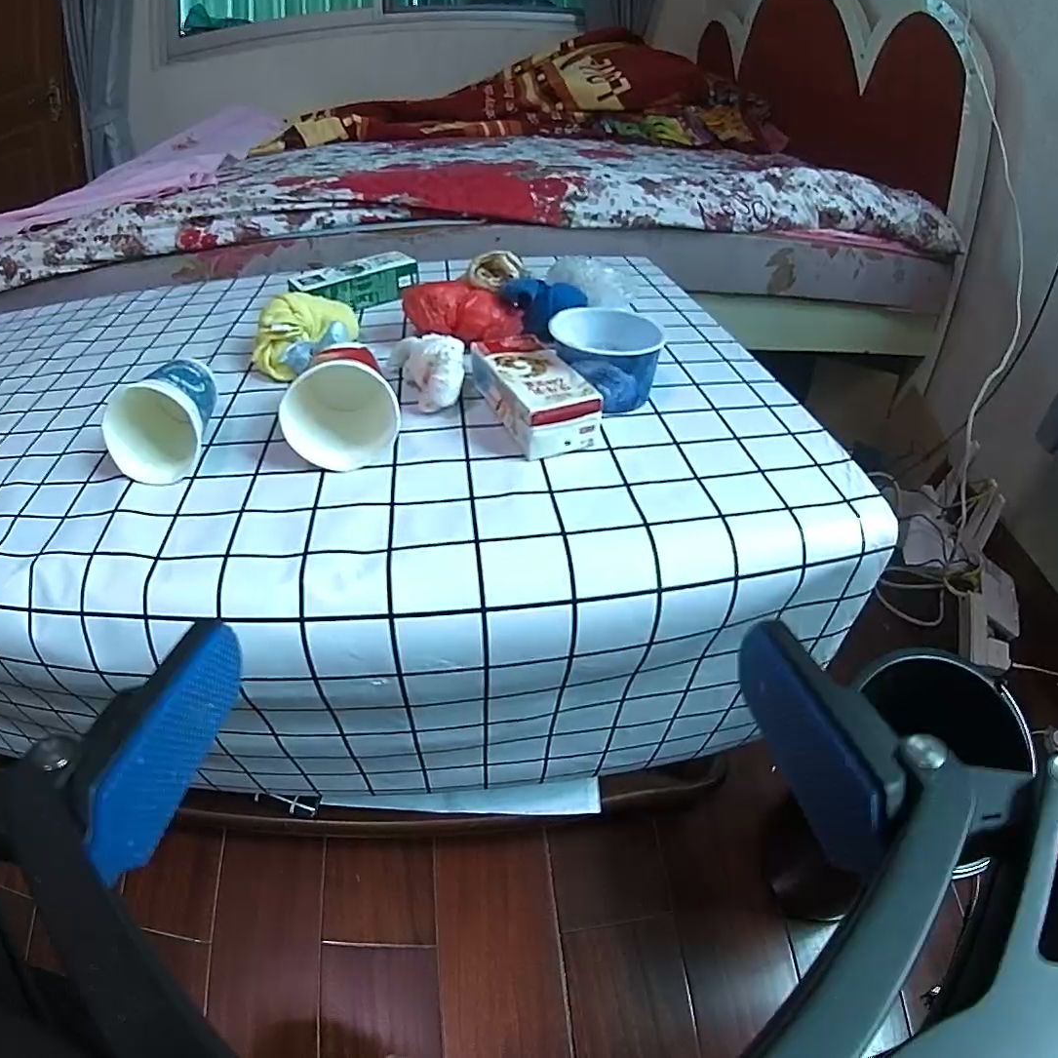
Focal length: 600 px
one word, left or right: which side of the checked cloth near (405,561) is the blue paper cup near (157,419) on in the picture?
left
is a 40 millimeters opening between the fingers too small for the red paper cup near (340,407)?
yes
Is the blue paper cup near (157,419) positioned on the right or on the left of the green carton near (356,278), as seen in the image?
left
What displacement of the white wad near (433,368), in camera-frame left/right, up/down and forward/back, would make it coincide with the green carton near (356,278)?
left 94 millimeters / up 119 millimeters / forward 170 millimeters
